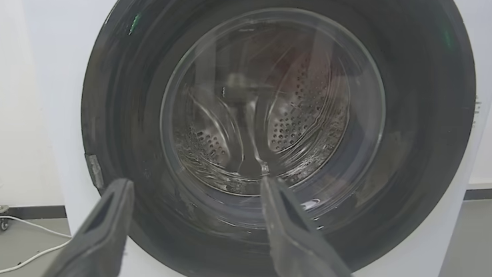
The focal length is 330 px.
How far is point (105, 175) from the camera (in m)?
0.437
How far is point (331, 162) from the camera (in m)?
0.518
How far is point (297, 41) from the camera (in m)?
0.422
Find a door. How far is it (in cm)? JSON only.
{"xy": [432, 137], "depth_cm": 41.7}
